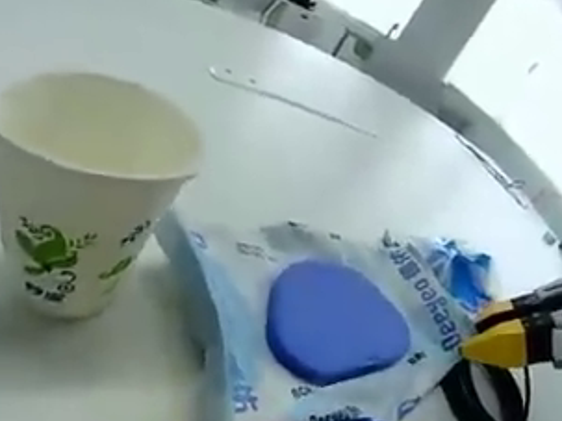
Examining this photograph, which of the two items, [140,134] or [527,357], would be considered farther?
[527,357]

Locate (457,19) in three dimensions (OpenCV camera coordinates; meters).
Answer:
(1.455, -1.560, 2.660)

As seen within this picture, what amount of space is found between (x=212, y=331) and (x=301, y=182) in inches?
8.01

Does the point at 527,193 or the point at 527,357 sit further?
the point at 527,193

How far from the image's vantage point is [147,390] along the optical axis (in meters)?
0.136

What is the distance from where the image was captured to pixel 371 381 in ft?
0.655

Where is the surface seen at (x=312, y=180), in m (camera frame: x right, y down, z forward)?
(0.029, -0.028, 0.361)

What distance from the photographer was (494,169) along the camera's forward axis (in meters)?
1.556

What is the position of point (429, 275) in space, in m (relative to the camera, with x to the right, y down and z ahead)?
(0.115, 0.045, 0.283)

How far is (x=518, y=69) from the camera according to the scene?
92.15 inches

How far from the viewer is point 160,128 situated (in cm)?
14.1

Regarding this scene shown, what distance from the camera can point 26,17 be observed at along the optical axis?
366mm

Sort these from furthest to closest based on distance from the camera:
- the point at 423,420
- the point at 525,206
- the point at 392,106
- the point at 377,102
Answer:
the point at 525,206 > the point at 392,106 > the point at 377,102 > the point at 423,420

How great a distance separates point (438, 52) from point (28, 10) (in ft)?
10.042

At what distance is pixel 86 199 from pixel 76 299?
0.176 feet

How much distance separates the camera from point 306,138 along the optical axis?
1.451 ft

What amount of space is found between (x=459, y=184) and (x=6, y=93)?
31.62 inches

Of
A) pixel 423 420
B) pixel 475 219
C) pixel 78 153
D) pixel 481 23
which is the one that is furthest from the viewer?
pixel 481 23

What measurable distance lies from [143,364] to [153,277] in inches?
1.93

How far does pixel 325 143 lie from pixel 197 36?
298mm

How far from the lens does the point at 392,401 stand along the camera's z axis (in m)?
0.198

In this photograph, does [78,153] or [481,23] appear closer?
[78,153]

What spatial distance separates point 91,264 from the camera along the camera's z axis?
118 mm
